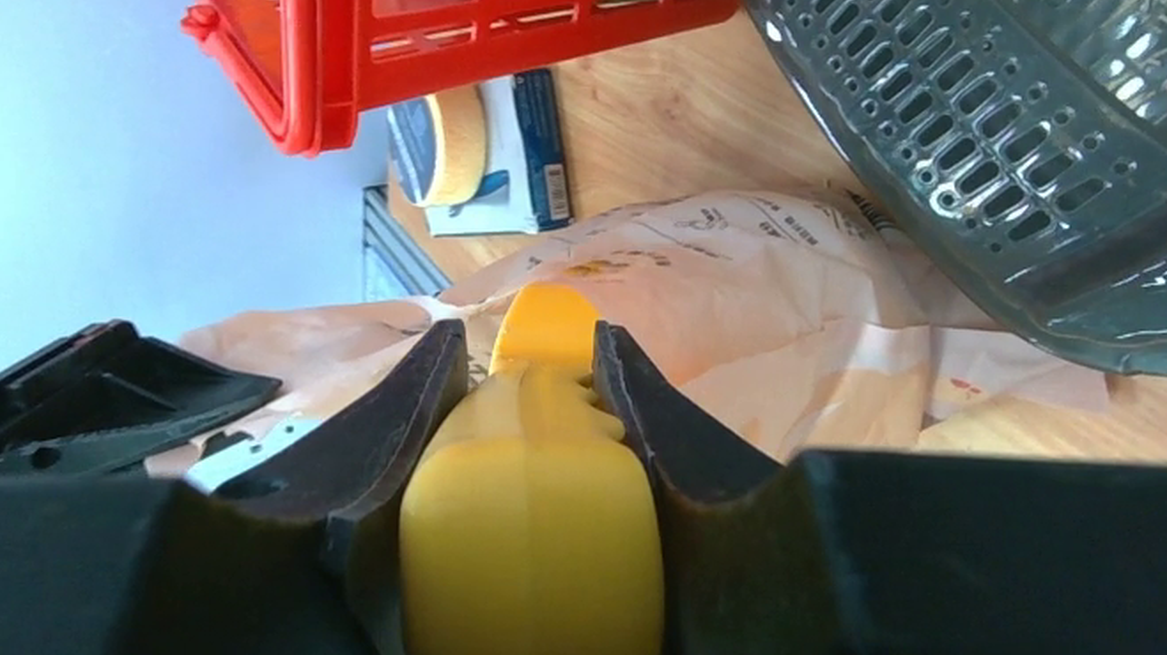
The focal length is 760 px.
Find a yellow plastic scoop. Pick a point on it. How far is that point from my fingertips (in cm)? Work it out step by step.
Where the fingertips would meet: at (496, 334), depth ≈ 14.9 cm
Yellow plastic scoop: at (532, 574), depth ≈ 6.6 cm
Forward = object depth - fingertip depth = 6.6 - 14.9 = -8.3 cm
Right of the fingertips ≈ 0.6 cm
Down from the fingertips ≈ 1.1 cm
Distance = sqrt(forward^2 + right^2 + down^2) = sqrt((-8.3)^2 + 0.6^2 + 1.1^2) = 8.4 cm
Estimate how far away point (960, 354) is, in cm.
29.2
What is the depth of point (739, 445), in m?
0.084
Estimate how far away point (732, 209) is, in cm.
28.2
